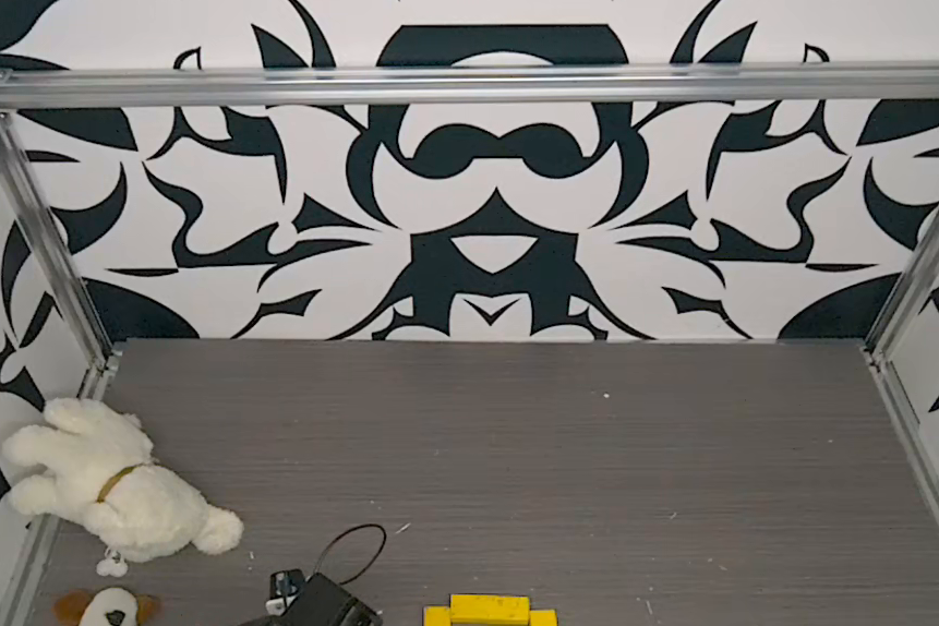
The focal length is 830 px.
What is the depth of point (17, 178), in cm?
101.4
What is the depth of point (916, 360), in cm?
122.1
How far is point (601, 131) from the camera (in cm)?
101.2
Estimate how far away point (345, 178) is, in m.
1.062
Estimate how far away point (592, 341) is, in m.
1.276
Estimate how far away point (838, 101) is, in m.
0.985
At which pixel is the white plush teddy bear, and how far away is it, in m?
(88, 460), 0.969 m
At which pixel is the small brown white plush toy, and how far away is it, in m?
(108, 622), 0.919 m
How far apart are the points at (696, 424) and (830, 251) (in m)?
0.300
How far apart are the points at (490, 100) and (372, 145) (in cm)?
15.4
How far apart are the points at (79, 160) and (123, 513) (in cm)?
44.9
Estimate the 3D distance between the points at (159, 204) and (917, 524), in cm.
106.9
